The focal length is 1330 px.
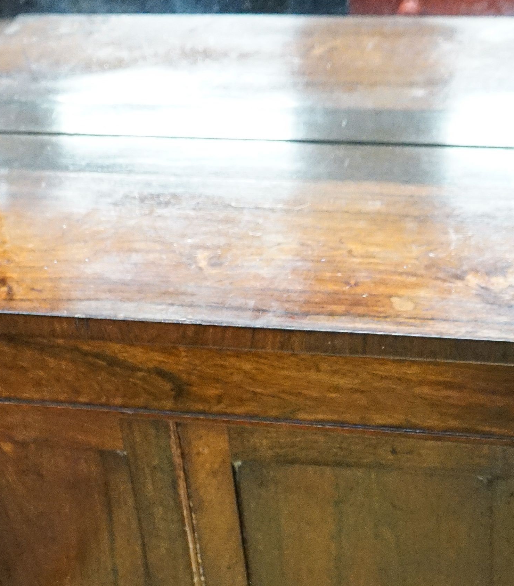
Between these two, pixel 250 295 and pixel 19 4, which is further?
pixel 19 4

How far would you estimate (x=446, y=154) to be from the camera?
160 centimetres

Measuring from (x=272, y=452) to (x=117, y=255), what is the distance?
272mm

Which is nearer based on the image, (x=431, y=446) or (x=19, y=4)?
(x=431, y=446)

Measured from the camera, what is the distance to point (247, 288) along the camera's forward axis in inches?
53.7

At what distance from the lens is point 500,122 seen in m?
1.60

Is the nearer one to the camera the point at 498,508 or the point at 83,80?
the point at 498,508

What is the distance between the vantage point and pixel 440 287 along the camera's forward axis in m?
1.34

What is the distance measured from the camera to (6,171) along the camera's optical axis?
5.38ft

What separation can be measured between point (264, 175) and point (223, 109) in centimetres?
15

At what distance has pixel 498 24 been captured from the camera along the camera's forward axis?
162 cm

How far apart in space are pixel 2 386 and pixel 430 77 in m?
0.65

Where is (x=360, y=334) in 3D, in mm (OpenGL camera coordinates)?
(100, -40, -1282)

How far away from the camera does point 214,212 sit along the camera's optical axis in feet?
4.97

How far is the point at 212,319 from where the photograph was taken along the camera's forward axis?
1.32m

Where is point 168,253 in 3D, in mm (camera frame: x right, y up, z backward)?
(-95, 43, -1438)

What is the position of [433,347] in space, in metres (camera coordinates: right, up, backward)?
(0.17, -0.05, -1.27)

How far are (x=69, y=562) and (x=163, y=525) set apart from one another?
16 centimetres

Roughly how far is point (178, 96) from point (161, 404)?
0.47m

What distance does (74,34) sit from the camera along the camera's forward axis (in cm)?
175

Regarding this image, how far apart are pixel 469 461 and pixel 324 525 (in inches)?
7.5
